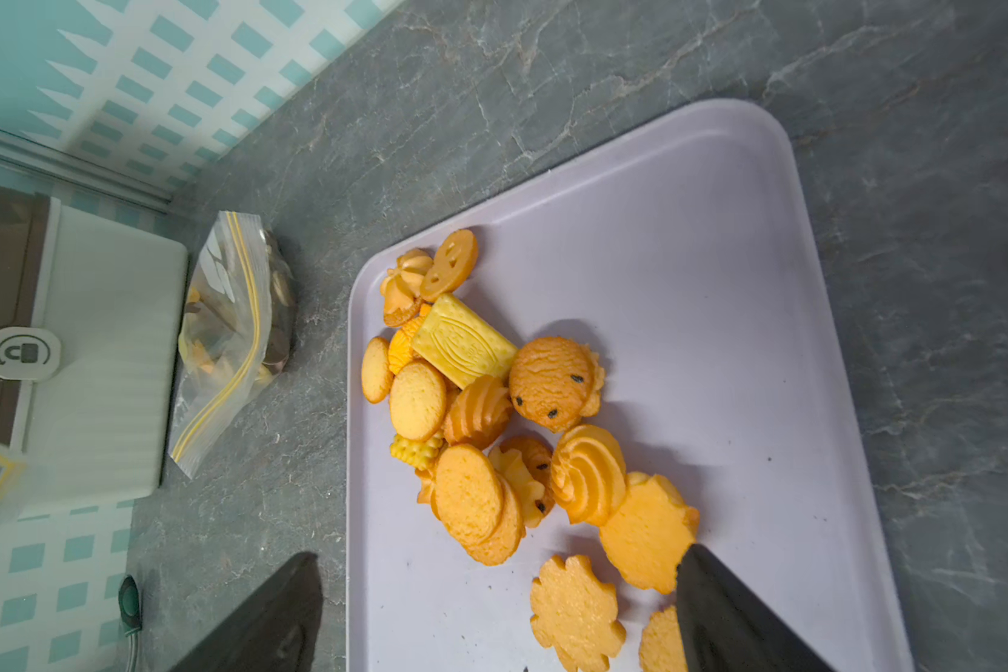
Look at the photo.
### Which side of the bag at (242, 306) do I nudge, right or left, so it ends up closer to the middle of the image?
Left

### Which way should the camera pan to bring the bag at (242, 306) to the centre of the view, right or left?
Left

